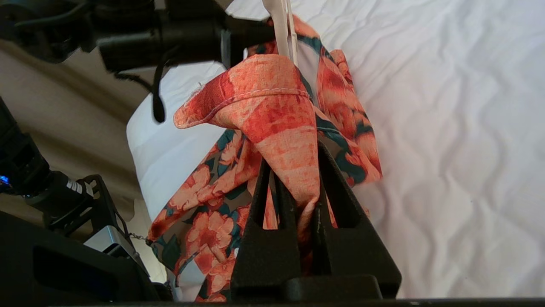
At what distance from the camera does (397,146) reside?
35.2 cm

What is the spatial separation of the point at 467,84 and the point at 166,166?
554 mm

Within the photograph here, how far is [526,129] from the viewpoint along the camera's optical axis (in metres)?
0.28

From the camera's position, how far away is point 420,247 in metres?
0.29

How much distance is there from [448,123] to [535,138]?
80 mm

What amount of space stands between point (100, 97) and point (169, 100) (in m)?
0.71

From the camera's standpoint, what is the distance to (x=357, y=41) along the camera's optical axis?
464 millimetres

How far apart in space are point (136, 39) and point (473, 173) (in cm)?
38.7

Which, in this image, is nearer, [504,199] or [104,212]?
[504,199]

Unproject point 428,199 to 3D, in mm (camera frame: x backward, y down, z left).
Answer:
(-305, 51, -174)

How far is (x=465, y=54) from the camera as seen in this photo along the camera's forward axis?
35.3 centimetres

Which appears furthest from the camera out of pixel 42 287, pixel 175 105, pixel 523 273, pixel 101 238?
pixel 175 105

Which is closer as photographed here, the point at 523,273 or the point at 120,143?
the point at 523,273

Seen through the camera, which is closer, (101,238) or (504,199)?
(504,199)

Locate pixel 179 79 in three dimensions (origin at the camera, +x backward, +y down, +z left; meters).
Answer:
(-0.720, -0.200, 0.249)

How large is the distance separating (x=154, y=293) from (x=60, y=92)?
1015mm

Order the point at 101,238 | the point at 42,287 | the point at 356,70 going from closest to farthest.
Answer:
the point at 42,287 → the point at 356,70 → the point at 101,238

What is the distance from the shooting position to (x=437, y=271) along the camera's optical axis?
0.27m

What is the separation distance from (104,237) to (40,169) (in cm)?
19.9

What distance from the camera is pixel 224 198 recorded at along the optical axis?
1.526ft

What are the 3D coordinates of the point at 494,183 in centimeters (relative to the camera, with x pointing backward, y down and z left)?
(-27.9, 3.0, -22.9)

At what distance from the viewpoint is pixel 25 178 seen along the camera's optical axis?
0.54 metres

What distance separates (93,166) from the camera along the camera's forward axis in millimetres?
1341
